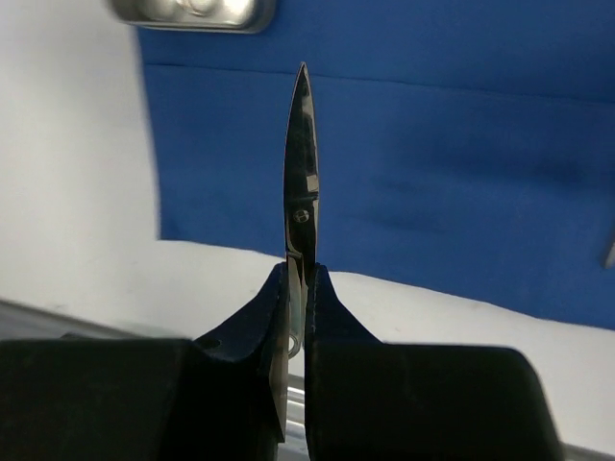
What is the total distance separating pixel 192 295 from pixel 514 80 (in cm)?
28.5

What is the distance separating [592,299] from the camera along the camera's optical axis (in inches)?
8.94

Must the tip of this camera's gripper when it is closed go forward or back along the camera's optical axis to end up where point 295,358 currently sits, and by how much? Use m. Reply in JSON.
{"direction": "back", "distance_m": 0.110}

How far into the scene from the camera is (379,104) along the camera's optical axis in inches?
8.47

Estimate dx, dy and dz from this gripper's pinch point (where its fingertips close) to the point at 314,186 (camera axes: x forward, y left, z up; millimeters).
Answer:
(-34, -5, 31)

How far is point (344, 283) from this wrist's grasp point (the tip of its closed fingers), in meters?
0.134

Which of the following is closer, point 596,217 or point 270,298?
point 270,298

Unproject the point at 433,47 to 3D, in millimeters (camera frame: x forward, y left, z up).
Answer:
(195, -62, 95)

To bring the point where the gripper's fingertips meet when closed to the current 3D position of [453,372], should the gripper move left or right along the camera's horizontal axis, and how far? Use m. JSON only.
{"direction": "right", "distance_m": 0.017}

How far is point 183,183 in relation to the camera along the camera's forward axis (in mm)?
279

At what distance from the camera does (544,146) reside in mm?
200

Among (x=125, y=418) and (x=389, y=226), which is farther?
(x=389, y=226)

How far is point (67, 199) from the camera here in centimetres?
32.4

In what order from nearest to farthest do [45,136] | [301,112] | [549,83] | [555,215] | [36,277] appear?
[301,112] → [549,83] → [555,215] → [45,136] → [36,277]

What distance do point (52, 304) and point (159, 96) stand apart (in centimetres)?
28.7

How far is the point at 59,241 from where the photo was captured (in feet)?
1.157

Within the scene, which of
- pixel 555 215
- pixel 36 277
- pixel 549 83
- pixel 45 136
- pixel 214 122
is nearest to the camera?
pixel 549 83

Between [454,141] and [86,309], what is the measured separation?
385 mm

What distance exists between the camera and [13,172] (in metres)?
0.329

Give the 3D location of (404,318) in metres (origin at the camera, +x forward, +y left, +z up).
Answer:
(0.276, -0.065, -0.066)

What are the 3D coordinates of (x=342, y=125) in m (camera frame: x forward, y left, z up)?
(0.226, -0.017, 0.062)

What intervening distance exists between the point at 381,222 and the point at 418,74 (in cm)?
9.1

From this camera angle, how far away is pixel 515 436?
0.029m

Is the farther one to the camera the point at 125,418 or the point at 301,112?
the point at 301,112

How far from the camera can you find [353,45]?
20.6 centimetres

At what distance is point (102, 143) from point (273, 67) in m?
0.155

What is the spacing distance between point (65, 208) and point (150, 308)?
0.116 meters
